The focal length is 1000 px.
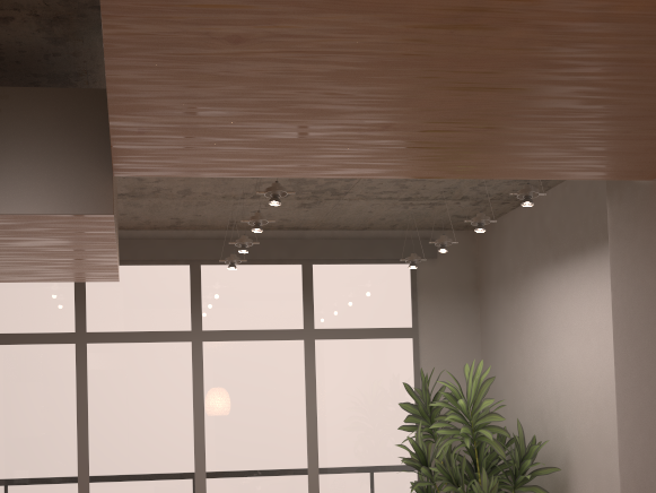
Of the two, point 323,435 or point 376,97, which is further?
point 323,435

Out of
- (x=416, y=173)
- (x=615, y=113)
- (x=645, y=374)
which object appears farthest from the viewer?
(x=645, y=374)

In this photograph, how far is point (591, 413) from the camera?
23.3 ft

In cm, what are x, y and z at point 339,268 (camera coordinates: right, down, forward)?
(10, 21, 919)

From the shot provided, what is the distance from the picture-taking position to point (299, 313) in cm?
905

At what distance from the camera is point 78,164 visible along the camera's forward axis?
4.49 m

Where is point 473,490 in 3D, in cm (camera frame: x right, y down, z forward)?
(111, 184, 746)

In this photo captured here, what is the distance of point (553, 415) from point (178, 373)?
324cm

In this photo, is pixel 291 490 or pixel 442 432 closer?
pixel 442 432

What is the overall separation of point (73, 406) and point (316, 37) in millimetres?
6247

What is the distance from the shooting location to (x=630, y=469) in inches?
201

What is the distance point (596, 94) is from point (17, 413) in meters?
6.30

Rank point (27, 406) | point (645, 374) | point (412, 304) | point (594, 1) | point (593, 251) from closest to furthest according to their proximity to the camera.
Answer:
point (594, 1)
point (645, 374)
point (593, 251)
point (27, 406)
point (412, 304)

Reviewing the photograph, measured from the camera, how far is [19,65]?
4811 mm

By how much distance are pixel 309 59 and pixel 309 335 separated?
19.7 feet

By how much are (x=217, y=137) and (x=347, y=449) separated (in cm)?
548

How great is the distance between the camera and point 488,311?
917 cm

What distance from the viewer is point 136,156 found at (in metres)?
4.20

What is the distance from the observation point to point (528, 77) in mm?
3438

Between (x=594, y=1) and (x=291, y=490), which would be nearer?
(x=594, y=1)

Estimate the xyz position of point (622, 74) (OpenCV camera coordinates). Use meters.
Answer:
(0.97, -0.56, 3.45)

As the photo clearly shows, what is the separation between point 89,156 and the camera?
450 centimetres

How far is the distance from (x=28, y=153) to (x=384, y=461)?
5.43 m
